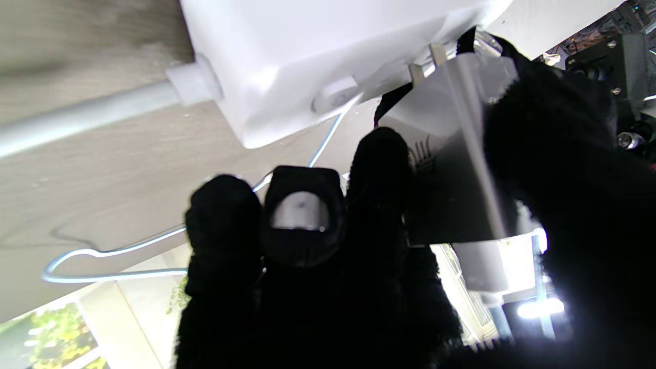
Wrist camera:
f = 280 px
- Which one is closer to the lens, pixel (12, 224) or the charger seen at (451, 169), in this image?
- the charger seen at (451, 169)
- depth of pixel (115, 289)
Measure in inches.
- about 15.6 inches
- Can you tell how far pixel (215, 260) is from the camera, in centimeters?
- about 7.5 centimeters
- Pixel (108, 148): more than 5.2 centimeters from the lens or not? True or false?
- true
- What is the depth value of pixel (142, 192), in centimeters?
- about 16.9 centimeters
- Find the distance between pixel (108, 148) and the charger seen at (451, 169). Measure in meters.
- about 0.130 meters
